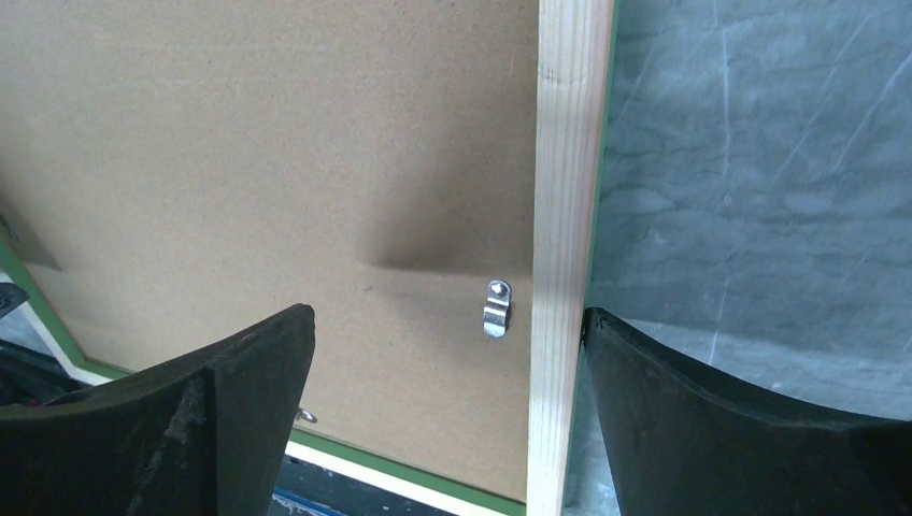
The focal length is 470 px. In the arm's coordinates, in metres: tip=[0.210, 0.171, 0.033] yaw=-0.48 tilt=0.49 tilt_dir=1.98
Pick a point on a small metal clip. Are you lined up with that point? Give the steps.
Small metal clip: pixel (498, 287)
Going straight down, the gripper lands at: (464, 289)
Offset right in the image ≈ 0.012 m
Offset up in the image ≈ 0.004 m
Image right, in the arm's axes = (cos(yaw), sin(yaw)) = (cos(-0.48), sin(-0.48)) = (0.887, -0.462)
Image up, in the arm's axes = (-sin(yaw), cos(yaw)) = (0.462, 0.887)
Move = offset right × image right + offset up × image up = 0.012 × (0.887, -0.462) + 0.004 × (0.462, 0.887) = (0.012, -0.002) m
Goal = tip + move = (0.210, 0.171) + (0.012, -0.002) = (0.222, 0.169) m
Distance to move = √(0.012² + (-0.002)²) = 0.012 m
Lined up (within 0.02 m)? 0.012 < 0.02, so yes
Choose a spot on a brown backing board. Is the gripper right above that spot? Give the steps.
Brown backing board: pixel (267, 155)
Going straight down, the gripper lands at: (464, 289)
Offset right in the image ≈ -0.074 m
Offset up in the image ≈ 0.038 m
Image right, in the arm's axes = (cos(yaw), sin(yaw)) = (cos(-0.48), sin(-0.48)) = (0.887, -0.462)
Image up, in the arm's axes = (-sin(yaw), cos(yaw)) = (0.462, 0.887)
Move = offset right × image right + offset up × image up = -0.074 × (0.887, -0.462) + 0.038 × (0.462, 0.887) = (-0.048, 0.068) m
Goal = tip + move = (0.210, 0.171) + (-0.048, 0.068) = (0.162, 0.239) m
Distance to move = √((-0.048)² + 0.068²) = 0.083 m
Lined up (within 0.02 m)? 0.083 ≥ 0.02, so no
